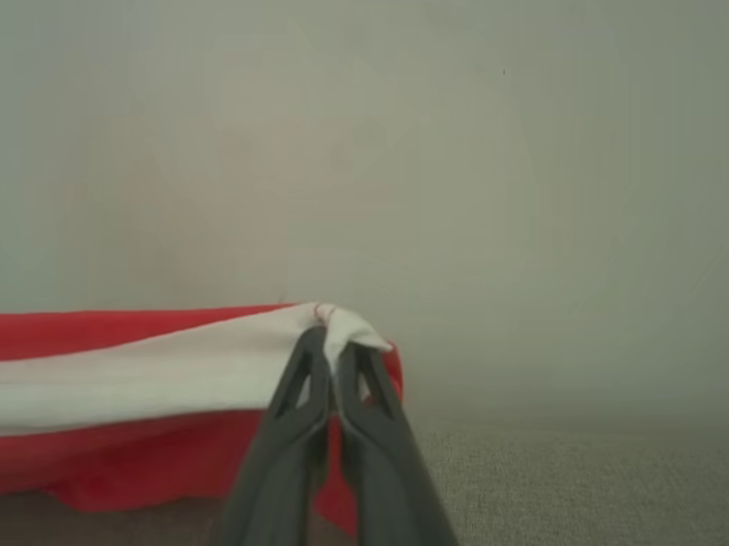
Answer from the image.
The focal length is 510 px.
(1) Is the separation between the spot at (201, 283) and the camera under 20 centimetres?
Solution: No.
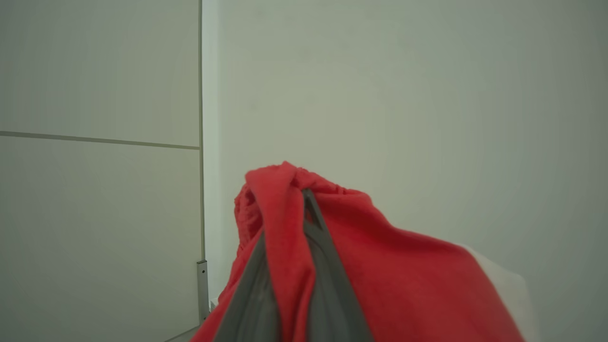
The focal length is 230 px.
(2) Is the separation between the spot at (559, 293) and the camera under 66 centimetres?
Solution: Yes.
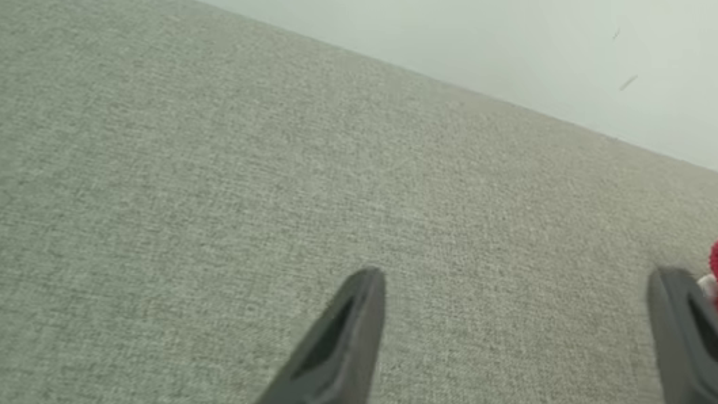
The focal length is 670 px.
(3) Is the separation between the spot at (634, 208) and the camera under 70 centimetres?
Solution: Yes.
